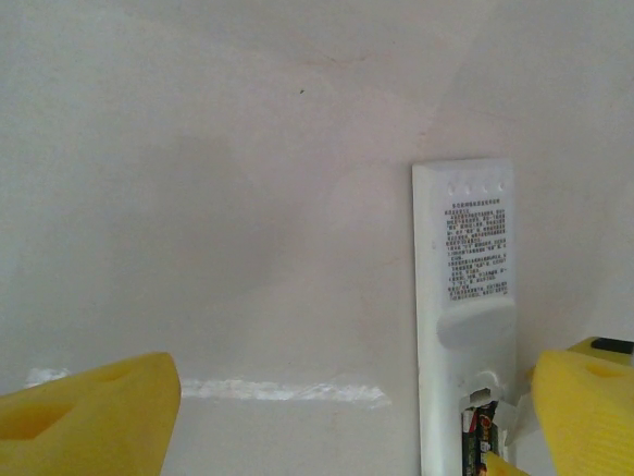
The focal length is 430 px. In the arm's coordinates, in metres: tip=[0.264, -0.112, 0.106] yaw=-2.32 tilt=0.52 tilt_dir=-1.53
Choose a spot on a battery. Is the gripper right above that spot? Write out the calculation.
Battery: at (483, 447)
Spot straight below the gripper: (274, 281)
Error right in the picture ≈ 0.092 m
Error up in the picture ≈ -0.086 m
Picture right, in the arm's axes = (cos(yaw), sin(yaw)) = (cos(-2.32), sin(-2.32)) = (-0.681, -0.732)
Picture up, in the arm's axes = (-sin(yaw), cos(yaw)) = (0.732, -0.681)
Move = error right × picture right + error up × picture up = 0.092 × (-0.681, -0.732) + (-0.086) × (0.732, -0.681) = (-0.126, -0.009) m
Goal = tip + move = (0.264, -0.112) + (-0.126, -0.009) = (0.138, -0.121) m
Length of the move = √((-0.126)² + (-0.009)²) = 0.126 m
Lined up (within 0.02 m)? 0.126 ≥ 0.02, so no
